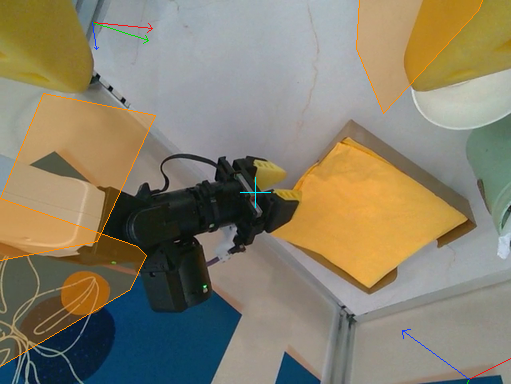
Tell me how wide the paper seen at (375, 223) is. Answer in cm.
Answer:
20.0 centimeters.
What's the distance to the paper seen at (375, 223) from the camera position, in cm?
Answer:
46.7 centimeters.
